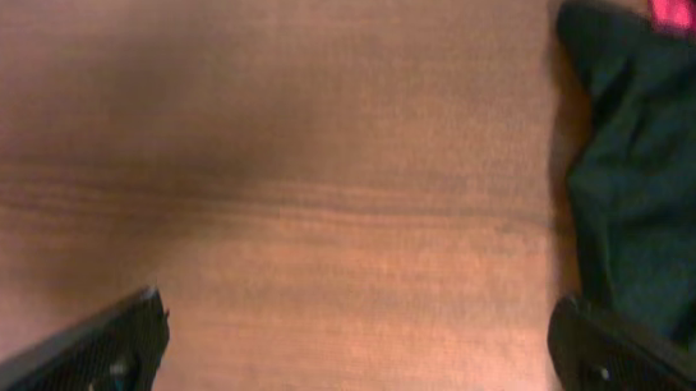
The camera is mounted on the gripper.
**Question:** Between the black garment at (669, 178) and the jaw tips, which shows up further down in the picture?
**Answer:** The jaw tips

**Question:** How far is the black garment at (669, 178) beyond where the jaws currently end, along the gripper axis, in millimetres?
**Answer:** Around 178 millimetres

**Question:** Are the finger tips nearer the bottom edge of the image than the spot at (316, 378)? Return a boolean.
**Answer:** False

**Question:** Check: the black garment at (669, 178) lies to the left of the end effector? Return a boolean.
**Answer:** False

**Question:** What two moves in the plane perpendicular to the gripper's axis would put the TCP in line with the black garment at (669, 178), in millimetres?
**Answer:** Right by 211 millimetres; down by 56 millimetres

